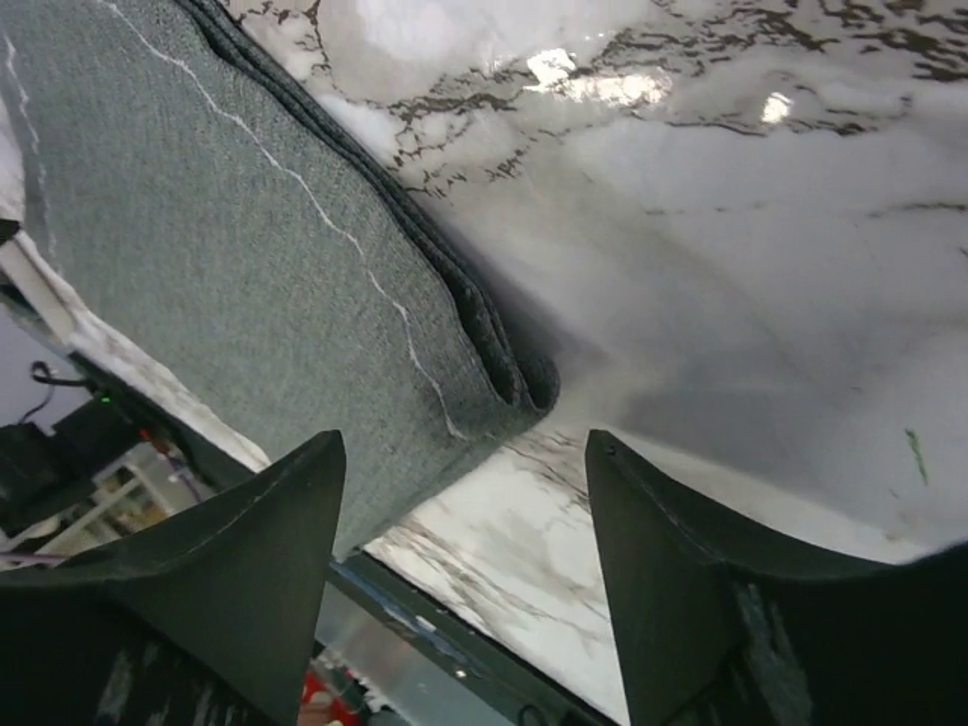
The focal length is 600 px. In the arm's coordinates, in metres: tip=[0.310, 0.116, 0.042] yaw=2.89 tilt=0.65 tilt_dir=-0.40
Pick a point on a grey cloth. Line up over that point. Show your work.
Grey cloth: pixel (220, 226)
Spot straight below the gripper: (527, 378)
Gap right in the picture: about -0.129 m
Gap up in the picture: about 0.005 m
Picture right, in the arm's axes = (cos(yaw), sin(yaw)) = (cos(2.89), sin(2.89)) = (-0.969, 0.249)
Picture up, in the arm's axes = (-sin(yaw), cos(yaw)) = (-0.249, -0.969)
Move = gap right * picture right + gap up * picture up = -0.129 * (-0.969, 0.249) + 0.005 * (-0.249, -0.969) = (0.124, -0.037) m
Goal = tip + move = (0.310, 0.116) + (0.124, -0.037) = (0.434, 0.079) m
Distance to move = sqrt(0.124^2 + (-0.037)^2) = 0.129 m
Lined up before the move (within 0.02 m)? 0.129 >= 0.02, so no
